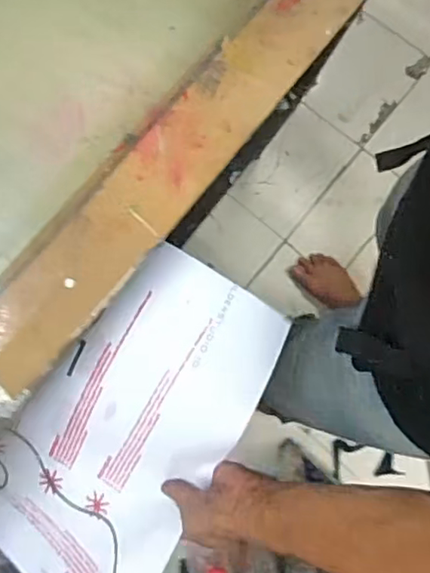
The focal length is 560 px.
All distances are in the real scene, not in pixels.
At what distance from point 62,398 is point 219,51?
1.362 ft

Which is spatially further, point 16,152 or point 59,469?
point 59,469

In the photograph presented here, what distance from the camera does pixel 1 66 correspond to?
1.822 feet

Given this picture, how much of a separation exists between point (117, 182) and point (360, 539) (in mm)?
352

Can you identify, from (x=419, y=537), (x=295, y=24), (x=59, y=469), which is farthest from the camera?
(x=59, y=469)

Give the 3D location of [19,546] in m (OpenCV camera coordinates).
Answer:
(-0.228, 0.286, 0.681)

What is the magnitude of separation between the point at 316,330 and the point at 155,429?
0.773 feet

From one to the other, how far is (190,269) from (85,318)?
0.149m

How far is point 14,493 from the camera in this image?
2.256 feet

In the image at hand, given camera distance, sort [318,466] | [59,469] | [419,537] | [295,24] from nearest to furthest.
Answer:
1. [419,537]
2. [295,24]
3. [59,469]
4. [318,466]

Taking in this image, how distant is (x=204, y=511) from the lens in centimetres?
60.2

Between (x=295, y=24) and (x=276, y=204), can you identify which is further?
(x=276, y=204)

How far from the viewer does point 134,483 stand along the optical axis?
663 millimetres

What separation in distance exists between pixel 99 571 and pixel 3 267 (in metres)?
0.342

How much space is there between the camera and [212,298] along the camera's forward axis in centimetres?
63.8

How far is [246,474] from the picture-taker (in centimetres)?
60.5

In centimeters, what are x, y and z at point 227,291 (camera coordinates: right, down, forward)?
(1.0, 0.0, 64.6)

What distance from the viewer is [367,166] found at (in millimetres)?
1359

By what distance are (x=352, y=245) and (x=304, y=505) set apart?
89.9 cm

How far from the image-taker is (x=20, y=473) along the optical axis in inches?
26.98

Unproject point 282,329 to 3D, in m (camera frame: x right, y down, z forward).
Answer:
(0.069, 0.039, 0.649)

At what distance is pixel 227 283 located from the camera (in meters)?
0.649

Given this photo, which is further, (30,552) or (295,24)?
(30,552)
